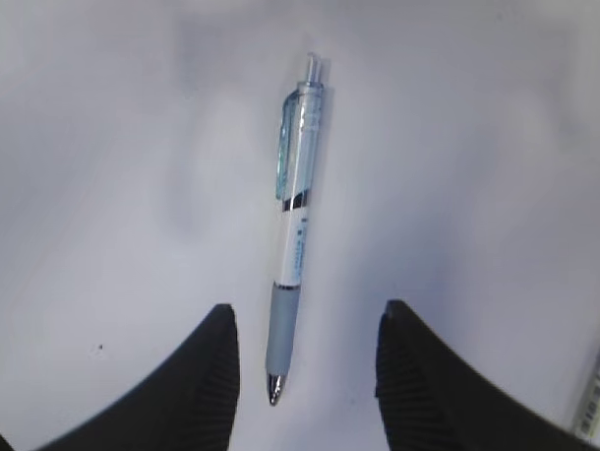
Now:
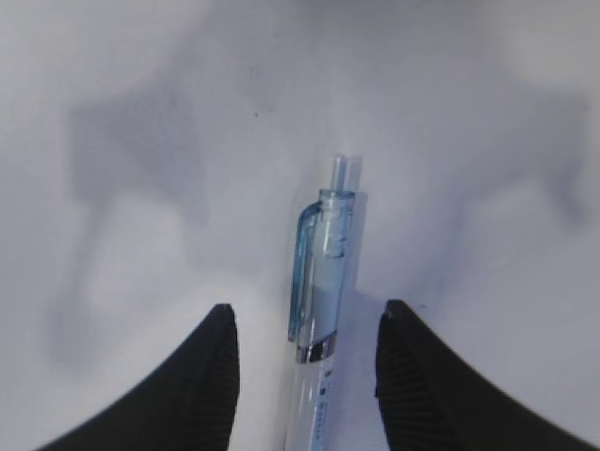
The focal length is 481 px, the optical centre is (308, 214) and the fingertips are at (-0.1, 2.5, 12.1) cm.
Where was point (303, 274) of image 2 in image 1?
[286, 149]
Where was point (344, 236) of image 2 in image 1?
[315, 115]
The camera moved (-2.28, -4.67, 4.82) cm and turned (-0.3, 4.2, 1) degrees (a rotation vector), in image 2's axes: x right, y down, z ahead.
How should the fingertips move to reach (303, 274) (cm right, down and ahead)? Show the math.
Match in image 1: (286, 149)
Lens distortion: small
Corrected for the turn = (286, 149) rotated by (0.3, -4.2, -1) degrees = (249, 147)
Disparity in y = 147 - 274 = -127 px
Pixels from centre = 147 - 214 = -67 px
Depth = (focal length · move down - pixels from centre · move ahead) / disparity = (481 · (-4.67) - (-67) · 4.82) / (-127) = (-2246.27 - (-322.94)) / (-127) = -1923.33 / (-127) = 15.1 cm
Right of the camera = (x - centre x) · depth / focal length = (303 - 308) · 15.1 / 481 = -0.2 cm
Down from the camera = (y - centre y) · depth / focal length = (274 - 214) · 15.1 / 481 = 1.9 cm
From the fingertips = (right, down, depth) - fingertips = (-0.2, 1.9, 15.1) - (-0.1, 2.5, 12.1) = (-0.1, -0.6, 3.0) cm
If I closed now, would that point be between the fingertips? no
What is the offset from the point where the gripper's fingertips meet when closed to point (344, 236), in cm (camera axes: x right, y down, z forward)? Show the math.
Match in image 1: (315, 115)
Lens distortion: small
Corrected for the turn = (315, 115) rotated by (0.3, -4.2, -1) degrees = (278, 112)
Disparity in y = 112 - 236 = -124 px
Pixels from centre = 112 - 214 = -102 px
Depth = (focal length · move down - pixels from centre · move ahead) / disparity = (481 · (-4.67) - (-102) · 4.82) / (-124) = (-2246.27 - (-491.64)) / (-124) = -1754.63 / (-124) = 14.2 cm
Right of the camera = (x - centre x) · depth / focal length = (344 - 308) · 14.2 / 481 = 1.1 cm
Down from the camera = (y - centre y) · depth / focal length = (236 - 214) · 14.2 / 481 = 0.6 cm
From the fingertips = (right, down, depth) - fingertips = (1.1, 0.6, 14.2) - (-0.1, 2.5, 12.1) = (1.2, -1.9, 2.1) cm
If I closed now, would that point be between the fingertips? no
